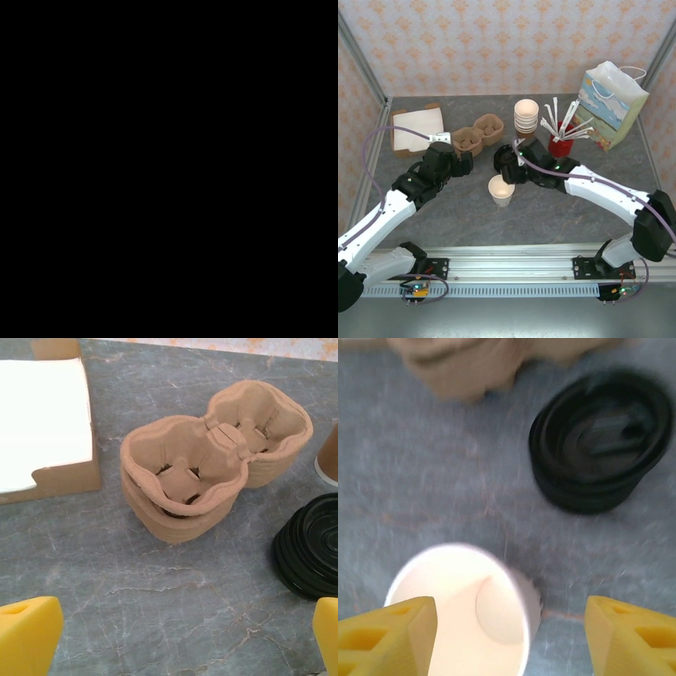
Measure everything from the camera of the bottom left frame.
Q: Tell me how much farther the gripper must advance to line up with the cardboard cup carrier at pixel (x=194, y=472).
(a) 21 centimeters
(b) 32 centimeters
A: a
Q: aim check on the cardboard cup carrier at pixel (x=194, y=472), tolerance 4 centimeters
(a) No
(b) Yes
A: b
